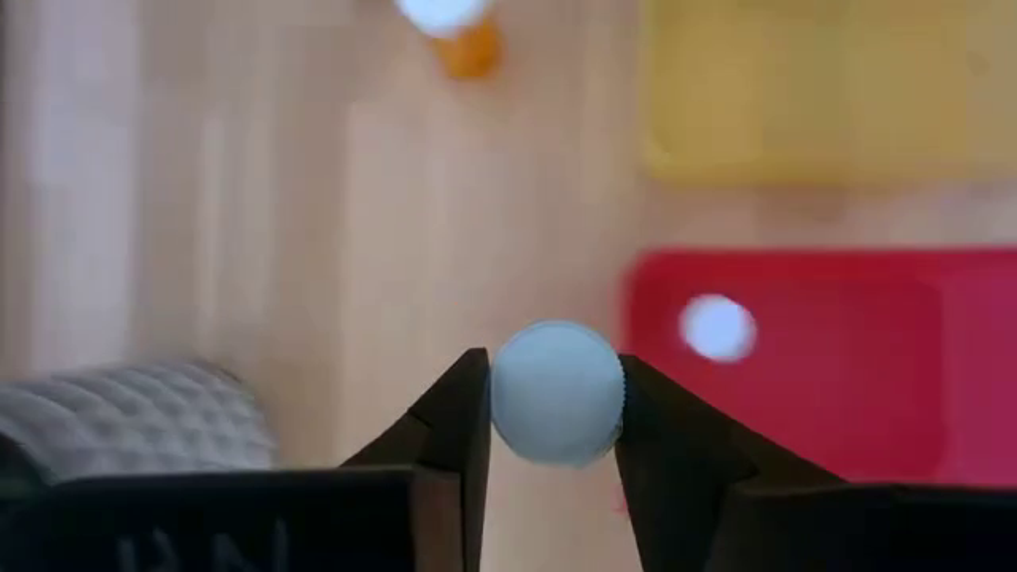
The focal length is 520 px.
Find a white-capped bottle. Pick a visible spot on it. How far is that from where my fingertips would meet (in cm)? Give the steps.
Where the fingertips would meet: pixel (560, 382), depth ≈ 11.0 cm
White-capped bottle: pixel (556, 393), depth ≈ 9.9 cm
Forward = object depth - fingertip depth = 9.9 - 11.0 = -1.1 cm
Right of the fingertips ≈ -0.2 cm
Down from the fingertips ≈ 0.0 cm
Total distance = √(forward² + right² + down²) = √((-1.1)² + (-0.2)² + 0.0²) = 1.1 cm
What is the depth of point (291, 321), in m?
0.31
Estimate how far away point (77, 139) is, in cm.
32.8
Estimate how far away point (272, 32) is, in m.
0.32
